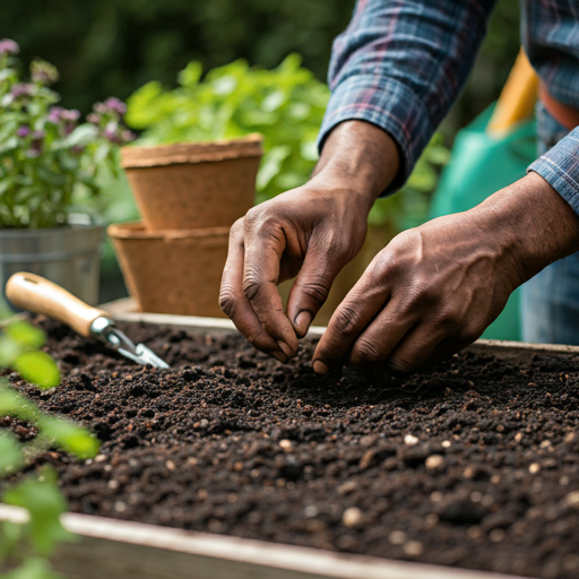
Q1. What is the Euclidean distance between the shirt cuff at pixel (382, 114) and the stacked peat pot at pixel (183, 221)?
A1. Measured point to point, the shirt cuff at pixel (382, 114) and the stacked peat pot at pixel (183, 221) are 256 millimeters apart.

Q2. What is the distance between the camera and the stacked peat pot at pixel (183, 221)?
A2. The camera is separated from the stacked peat pot at pixel (183, 221) by 948 millimeters.

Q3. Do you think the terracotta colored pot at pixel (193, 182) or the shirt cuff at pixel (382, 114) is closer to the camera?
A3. Looking at the terracotta colored pot at pixel (193, 182) and the shirt cuff at pixel (382, 114), the camera sits closer to the shirt cuff.

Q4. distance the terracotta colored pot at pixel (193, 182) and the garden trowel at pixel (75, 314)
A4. The garden trowel at pixel (75, 314) lies at a distance from the terracotta colored pot at pixel (193, 182) of about 212 millimeters.

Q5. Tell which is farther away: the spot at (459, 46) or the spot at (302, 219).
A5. From the camera's viewpoint, the farther of the spot at (459, 46) and the spot at (302, 219) is the spot at (459, 46).

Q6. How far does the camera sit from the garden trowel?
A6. From the lens, the garden trowel is about 796 millimeters away.

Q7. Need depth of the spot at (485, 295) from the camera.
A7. The photo places the spot at (485, 295) at a depth of 675 millimeters.

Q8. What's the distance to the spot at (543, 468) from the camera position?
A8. By my estimate, the spot at (543, 468) is 588 millimeters from the camera.

